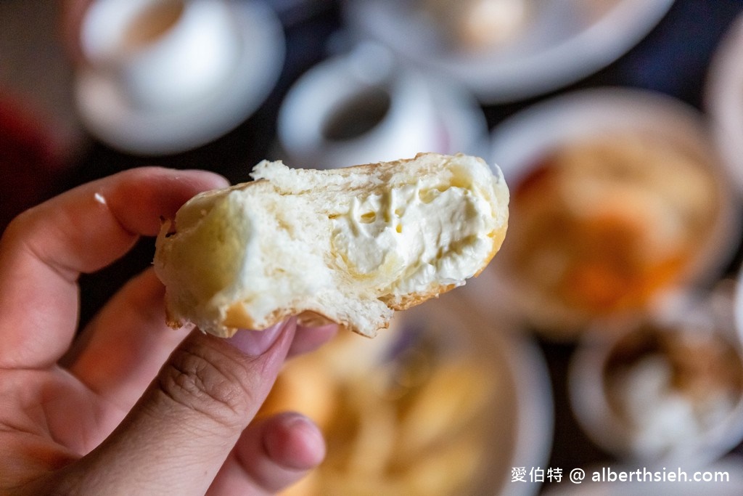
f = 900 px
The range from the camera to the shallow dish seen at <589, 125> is 596 millimetres.
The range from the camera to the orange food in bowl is 568 millimetres.
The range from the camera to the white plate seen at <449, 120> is 615 millimetres.
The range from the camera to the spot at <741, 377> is 514 millimetres.
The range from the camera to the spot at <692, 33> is 621 millimetres.
